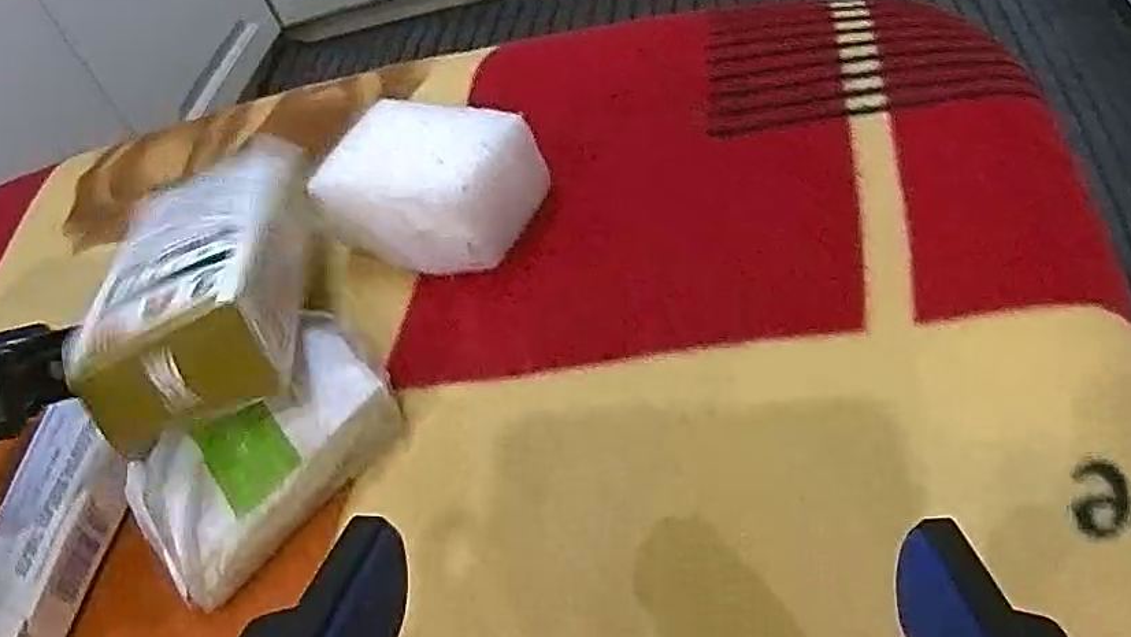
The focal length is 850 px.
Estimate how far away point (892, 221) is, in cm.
21.2
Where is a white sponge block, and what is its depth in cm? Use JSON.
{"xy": [429, 188], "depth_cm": 21.9}
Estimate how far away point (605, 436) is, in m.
0.193
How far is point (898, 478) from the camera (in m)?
0.170
